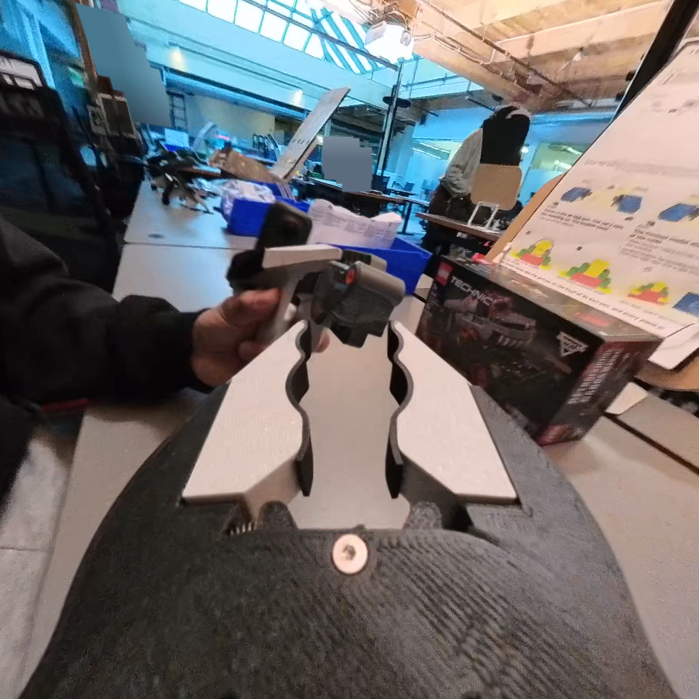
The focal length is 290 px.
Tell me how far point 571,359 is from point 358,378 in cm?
22.8

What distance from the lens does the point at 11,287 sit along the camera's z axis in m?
0.273

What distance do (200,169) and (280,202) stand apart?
2.265 metres

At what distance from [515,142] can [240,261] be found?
210.9cm

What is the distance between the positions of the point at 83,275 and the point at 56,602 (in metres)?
1.291

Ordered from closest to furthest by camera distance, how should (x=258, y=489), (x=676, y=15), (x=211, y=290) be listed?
(x=258, y=489) → (x=211, y=290) → (x=676, y=15)

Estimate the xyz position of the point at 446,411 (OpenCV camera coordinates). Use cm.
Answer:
(2.7, 1.8, 8.3)

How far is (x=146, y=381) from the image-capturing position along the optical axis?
27.2 cm

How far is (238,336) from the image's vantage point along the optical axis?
0.746 ft

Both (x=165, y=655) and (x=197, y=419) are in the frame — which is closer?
(x=165, y=655)

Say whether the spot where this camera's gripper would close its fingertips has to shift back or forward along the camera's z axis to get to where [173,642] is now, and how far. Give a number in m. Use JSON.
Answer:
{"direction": "back", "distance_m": 0.112}

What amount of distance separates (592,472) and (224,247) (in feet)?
2.774

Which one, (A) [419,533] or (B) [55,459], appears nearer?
(A) [419,533]

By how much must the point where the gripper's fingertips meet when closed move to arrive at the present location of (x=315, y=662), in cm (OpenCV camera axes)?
(-0.5, 5.6, -11.4)

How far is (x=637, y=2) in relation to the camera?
372.0 centimetres

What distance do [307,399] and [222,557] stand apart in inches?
11.20

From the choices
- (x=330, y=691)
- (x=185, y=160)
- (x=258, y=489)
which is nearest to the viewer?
(x=330, y=691)

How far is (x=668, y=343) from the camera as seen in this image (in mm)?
327

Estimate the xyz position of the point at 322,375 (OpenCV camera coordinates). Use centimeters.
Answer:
(-3.5, 3.3, 37.4)

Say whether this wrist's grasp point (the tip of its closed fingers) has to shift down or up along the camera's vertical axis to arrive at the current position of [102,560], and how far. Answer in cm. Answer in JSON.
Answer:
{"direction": "down", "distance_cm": 5.2}

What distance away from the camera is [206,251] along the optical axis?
0.709 m

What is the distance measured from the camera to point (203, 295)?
1.654ft

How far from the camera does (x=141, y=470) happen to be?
0.218 feet

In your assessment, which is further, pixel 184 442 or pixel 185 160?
pixel 185 160

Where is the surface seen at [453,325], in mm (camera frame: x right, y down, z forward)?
(155, -36, 438)

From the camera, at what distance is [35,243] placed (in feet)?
1.011

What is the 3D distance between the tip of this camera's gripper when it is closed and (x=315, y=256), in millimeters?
43
